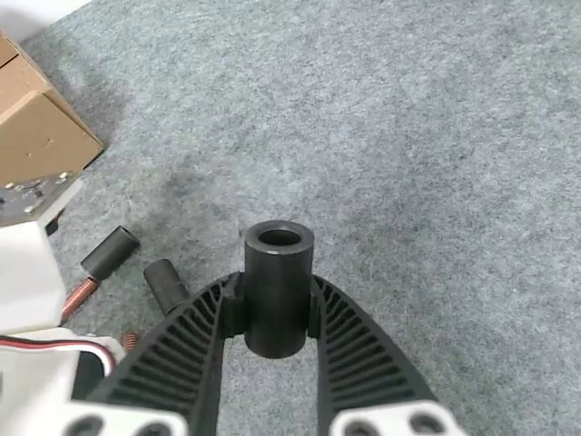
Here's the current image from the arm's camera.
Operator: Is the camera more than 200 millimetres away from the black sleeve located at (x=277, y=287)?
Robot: No.
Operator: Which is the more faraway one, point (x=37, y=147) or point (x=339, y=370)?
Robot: Point (x=37, y=147).
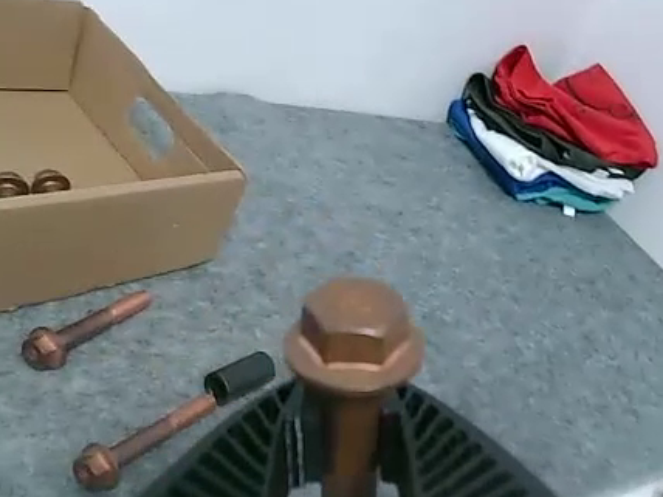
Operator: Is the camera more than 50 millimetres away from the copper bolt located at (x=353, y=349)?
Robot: Yes.
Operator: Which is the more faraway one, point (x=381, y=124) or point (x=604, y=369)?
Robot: Point (x=381, y=124).
